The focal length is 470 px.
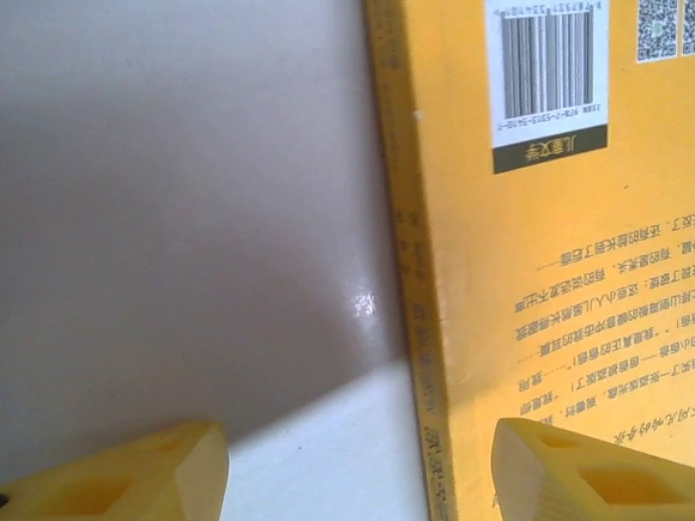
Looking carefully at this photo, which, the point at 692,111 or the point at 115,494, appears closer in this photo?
the point at 115,494

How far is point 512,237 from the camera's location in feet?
0.327

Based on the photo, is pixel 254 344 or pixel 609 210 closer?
pixel 254 344

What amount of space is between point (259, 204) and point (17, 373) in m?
0.047

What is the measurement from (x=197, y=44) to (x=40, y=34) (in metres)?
0.021

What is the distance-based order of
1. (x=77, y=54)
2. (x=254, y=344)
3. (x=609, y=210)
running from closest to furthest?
1. (x=77, y=54)
2. (x=254, y=344)
3. (x=609, y=210)

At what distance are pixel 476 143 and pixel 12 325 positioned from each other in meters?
0.085

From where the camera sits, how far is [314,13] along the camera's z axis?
0.082 meters

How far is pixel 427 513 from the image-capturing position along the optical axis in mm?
122

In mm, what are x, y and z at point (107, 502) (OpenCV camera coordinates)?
(-37, 37, 71)

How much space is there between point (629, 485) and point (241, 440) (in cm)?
6.8

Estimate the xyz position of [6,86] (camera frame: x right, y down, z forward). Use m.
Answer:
(-0.047, -0.024, 0.065)

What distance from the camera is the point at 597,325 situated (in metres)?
0.117

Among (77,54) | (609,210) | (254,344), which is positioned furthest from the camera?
(609,210)

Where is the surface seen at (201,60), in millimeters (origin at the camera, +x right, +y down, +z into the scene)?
(-23, -32, 75)

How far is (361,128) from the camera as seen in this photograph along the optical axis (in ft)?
0.298

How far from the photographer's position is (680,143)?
116 millimetres

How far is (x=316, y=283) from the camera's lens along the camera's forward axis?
93 mm

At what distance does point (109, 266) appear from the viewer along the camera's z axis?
0.249 ft

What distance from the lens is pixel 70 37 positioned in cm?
6.7

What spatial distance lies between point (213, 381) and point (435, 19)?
0.076 m

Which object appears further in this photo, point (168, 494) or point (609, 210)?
point (609, 210)
